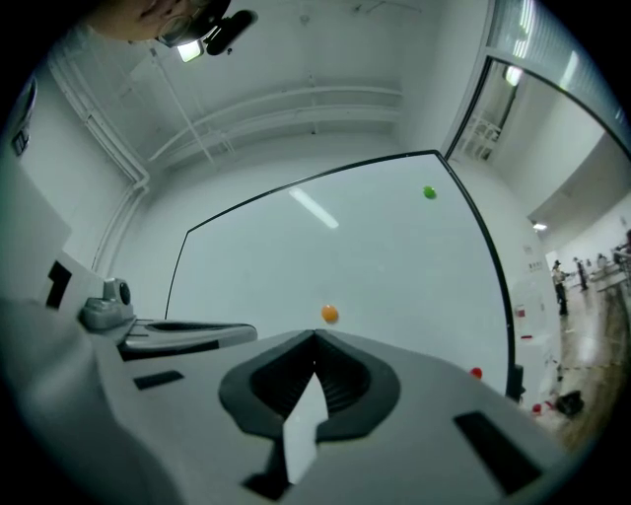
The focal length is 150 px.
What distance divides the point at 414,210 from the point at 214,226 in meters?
0.73

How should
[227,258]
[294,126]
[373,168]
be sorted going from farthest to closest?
1. [294,126]
2. [227,258]
3. [373,168]

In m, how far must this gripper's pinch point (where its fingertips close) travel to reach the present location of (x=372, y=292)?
0.19

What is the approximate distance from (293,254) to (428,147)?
5.249ft

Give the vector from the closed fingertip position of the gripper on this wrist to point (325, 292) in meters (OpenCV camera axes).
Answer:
(0.026, 0.028, 0.190)

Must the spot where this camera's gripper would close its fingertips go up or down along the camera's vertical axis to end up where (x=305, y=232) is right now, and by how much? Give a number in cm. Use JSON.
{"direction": "up", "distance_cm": 10.6}

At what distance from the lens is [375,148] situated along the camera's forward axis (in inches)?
58.61

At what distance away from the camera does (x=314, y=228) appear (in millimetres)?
373

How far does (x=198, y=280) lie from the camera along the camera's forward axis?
1.583 ft

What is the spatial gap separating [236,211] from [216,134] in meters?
1.75

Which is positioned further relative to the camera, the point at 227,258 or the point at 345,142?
the point at 345,142

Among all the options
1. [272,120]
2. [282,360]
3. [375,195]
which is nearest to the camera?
[282,360]

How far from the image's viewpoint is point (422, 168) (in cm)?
32.6

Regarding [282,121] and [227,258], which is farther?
[282,121]

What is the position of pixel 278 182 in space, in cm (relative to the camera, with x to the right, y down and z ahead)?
(-36.8, -67.5, 133.7)

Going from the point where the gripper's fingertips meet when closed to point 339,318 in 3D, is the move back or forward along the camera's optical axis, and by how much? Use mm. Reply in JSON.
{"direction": "forward", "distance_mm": 161}

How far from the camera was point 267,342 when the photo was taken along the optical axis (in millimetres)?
79

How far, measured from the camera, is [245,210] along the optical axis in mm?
527

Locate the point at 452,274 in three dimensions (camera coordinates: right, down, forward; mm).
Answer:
(251, 41, 219)

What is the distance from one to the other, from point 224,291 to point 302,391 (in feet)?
1.40

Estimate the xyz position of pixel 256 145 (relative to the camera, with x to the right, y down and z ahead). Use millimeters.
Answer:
(-822, -1476, 1707)

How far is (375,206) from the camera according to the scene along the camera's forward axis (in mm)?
333

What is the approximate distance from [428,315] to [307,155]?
1.78 m

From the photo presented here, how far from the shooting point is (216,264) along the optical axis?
1.542 feet

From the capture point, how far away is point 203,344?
6.9 centimetres

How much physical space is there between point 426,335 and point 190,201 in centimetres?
221.3

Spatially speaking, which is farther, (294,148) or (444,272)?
(294,148)
